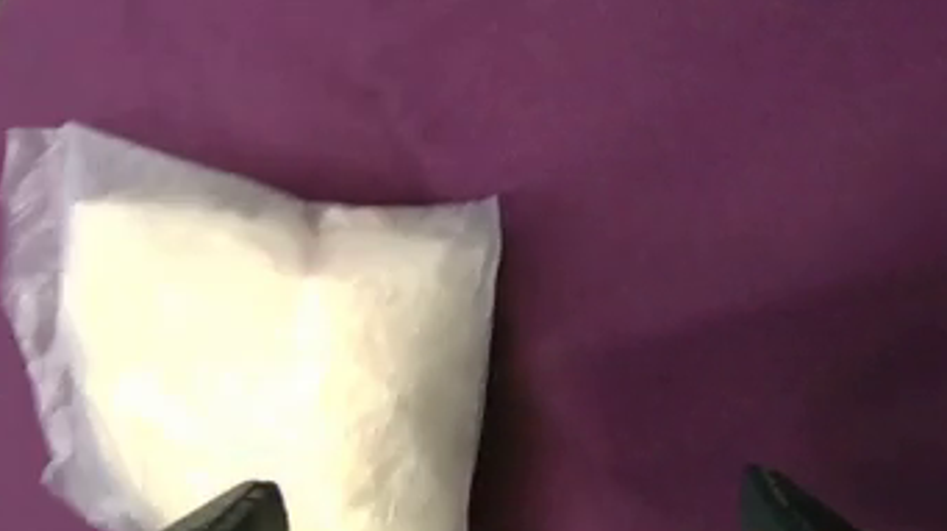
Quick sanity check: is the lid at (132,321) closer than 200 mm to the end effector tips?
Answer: I don't see any lid in this image.
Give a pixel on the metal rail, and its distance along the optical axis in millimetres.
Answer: I don't see any metal rail in this image.
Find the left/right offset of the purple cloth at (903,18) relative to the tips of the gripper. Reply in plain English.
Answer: Compared with the fingertips, the purple cloth at (903,18) sits off to the side by 50 mm to the right.
